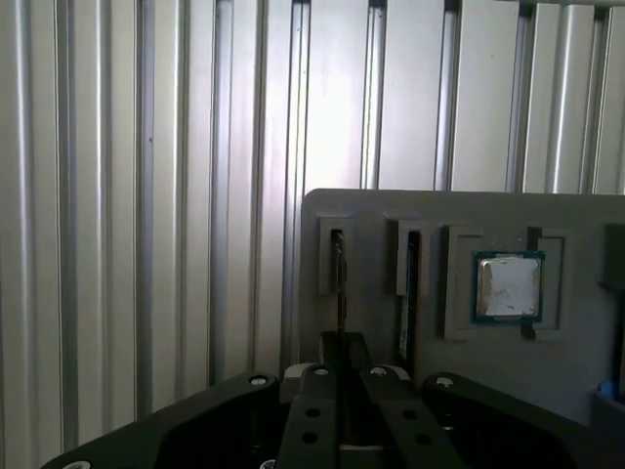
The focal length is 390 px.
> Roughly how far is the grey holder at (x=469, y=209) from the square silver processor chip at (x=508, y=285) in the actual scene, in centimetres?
4.2 centimetres
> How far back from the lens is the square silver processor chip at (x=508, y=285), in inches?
7.4 inches
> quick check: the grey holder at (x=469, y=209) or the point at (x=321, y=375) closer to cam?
The point at (x=321, y=375)
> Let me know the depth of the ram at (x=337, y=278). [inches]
7.3 inches
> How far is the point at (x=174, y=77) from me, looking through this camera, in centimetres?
19.7 centimetres
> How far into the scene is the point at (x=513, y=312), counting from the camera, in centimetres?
19.1 centimetres
